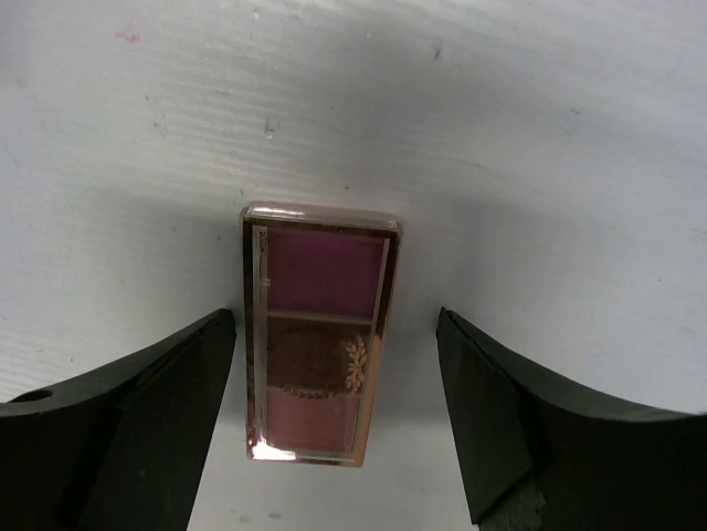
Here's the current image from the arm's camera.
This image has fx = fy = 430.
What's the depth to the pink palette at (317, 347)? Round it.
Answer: 15 centimetres.
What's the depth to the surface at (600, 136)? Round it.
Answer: 12 centimetres.
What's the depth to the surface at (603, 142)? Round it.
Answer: 12 centimetres.
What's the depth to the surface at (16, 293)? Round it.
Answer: 15 centimetres.
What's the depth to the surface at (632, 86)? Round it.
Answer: 11 centimetres.
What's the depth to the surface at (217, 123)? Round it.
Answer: 12 centimetres.
